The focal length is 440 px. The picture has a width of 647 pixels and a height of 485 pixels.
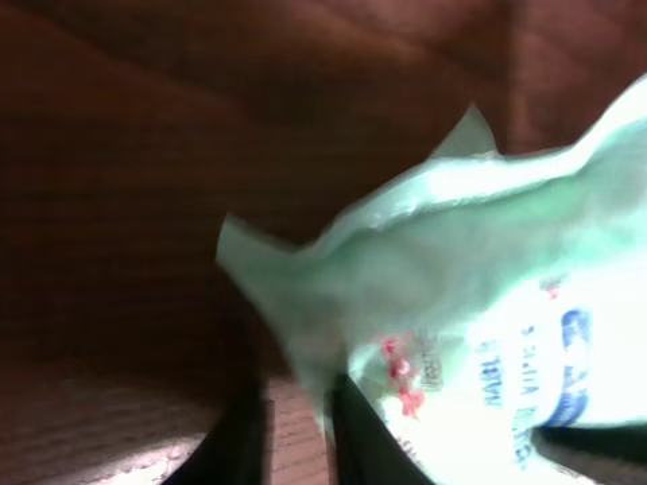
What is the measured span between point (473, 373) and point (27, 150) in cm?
9.6

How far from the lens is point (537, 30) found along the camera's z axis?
0.377 feet

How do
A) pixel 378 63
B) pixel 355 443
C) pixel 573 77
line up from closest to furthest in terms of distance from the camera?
1. pixel 355 443
2. pixel 378 63
3. pixel 573 77

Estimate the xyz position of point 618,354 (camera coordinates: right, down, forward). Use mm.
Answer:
(64, 24, 98)

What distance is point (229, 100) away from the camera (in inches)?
3.05

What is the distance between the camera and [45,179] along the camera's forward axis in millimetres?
65

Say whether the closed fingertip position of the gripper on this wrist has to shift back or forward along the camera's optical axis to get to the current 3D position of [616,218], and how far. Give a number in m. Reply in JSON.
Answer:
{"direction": "forward", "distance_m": 0.032}

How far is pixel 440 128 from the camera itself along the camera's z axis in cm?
10.6

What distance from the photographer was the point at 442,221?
0.10 meters

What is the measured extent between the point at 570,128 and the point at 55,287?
0.14 meters

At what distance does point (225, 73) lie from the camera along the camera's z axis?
7.6 cm

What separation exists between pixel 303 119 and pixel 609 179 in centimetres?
9.9

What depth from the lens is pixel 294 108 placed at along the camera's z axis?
0.277 feet

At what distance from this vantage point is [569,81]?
12.7cm

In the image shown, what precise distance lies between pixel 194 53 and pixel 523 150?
0.09 metres

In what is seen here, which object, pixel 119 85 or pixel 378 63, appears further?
pixel 378 63

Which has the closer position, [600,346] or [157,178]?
[157,178]

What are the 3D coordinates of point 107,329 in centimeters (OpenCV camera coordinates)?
(-3.9, 1.6, 7.6)

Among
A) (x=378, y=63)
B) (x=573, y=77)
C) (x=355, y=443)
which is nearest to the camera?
(x=355, y=443)

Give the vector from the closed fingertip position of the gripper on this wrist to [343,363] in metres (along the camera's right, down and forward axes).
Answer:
(0.011, -0.008, 0.001)

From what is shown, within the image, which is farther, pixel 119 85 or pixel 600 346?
pixel 600 346

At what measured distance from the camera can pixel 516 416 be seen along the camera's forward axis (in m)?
0.10

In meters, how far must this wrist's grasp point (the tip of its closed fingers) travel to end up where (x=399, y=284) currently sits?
0.03

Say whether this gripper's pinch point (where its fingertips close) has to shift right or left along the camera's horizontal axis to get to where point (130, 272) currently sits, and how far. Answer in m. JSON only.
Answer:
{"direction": "left", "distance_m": 0.027}

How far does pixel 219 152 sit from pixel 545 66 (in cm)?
9.3

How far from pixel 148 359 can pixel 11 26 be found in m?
0.06

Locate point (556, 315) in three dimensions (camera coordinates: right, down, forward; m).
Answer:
(0.051, 0.016, 0.101)
